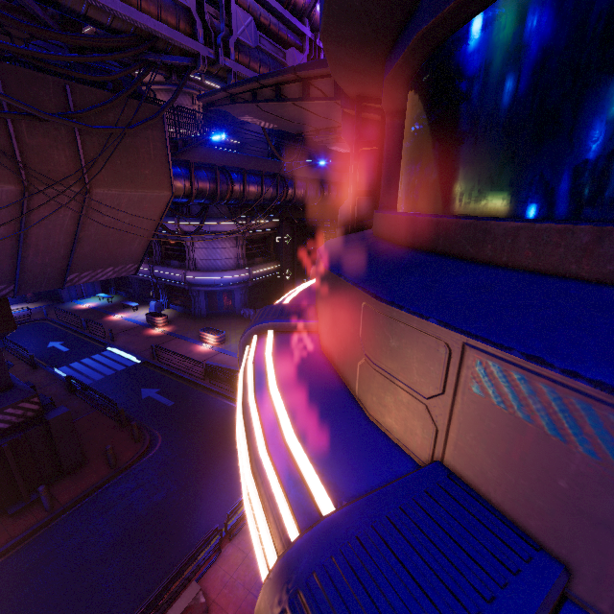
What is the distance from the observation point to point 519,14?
4.66 feet

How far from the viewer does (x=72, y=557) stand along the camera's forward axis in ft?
32.0

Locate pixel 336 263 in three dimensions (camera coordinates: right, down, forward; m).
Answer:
(0.21, -0.31, 2.16)

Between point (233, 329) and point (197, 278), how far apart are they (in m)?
5.66

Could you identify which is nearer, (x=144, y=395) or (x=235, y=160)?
(x=235, y=160)

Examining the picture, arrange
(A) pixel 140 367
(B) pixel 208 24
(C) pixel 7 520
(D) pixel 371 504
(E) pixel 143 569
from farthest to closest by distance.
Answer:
(A) pixel 140 367 → (C) pixel 7 520 → (E) pixel 143 569 → (B) pixel 208 24 → (D) pixel 371 504

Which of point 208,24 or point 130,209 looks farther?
point 130,209

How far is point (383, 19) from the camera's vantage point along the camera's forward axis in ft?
6.64

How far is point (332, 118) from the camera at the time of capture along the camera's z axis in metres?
8.20

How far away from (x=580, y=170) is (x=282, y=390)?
5.84ft

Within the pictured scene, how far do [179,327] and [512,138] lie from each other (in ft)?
94.5

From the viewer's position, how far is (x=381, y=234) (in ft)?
8.59

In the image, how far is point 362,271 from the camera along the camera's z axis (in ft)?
6.11

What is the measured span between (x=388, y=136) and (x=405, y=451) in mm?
3347

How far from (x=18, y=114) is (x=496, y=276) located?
8.39m

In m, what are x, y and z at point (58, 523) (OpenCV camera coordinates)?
(-8.75, 7.60, 10.79)

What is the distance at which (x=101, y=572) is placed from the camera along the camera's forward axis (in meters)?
9.37

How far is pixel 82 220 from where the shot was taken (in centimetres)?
964

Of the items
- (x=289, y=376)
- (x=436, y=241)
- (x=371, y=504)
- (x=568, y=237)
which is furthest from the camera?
(x=289, y=376)

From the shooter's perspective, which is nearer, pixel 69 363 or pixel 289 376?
pixel 289 376

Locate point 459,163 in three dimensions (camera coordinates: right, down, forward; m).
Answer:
(0.91, -0.86, 1.84)

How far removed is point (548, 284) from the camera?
1199 millimetres

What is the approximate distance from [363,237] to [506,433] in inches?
86.7
